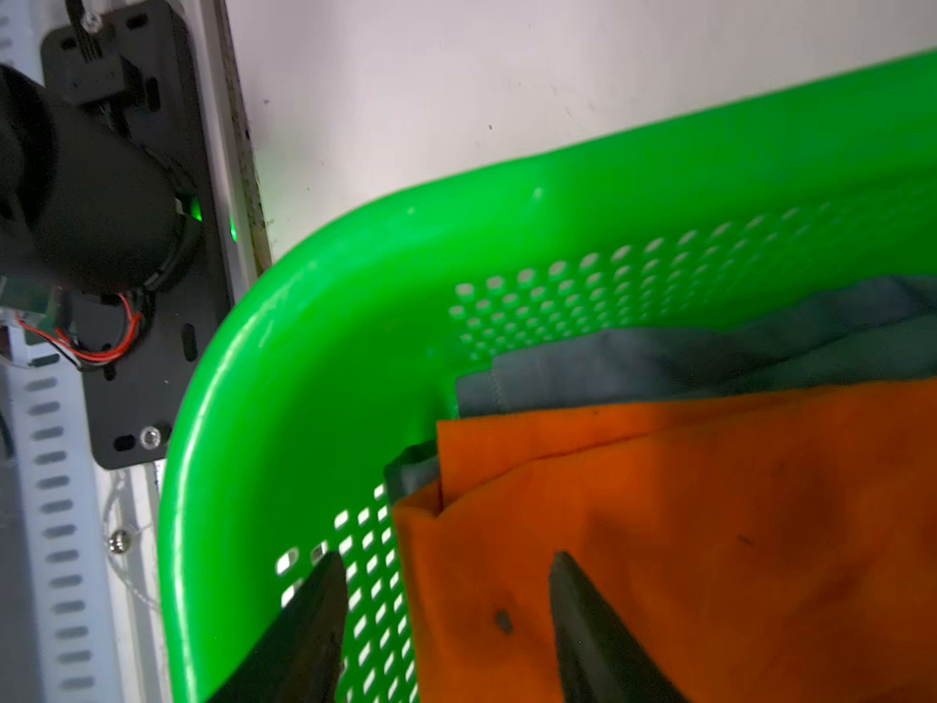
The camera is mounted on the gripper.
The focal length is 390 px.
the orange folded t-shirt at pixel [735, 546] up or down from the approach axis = down
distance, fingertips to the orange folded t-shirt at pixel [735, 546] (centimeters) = 10
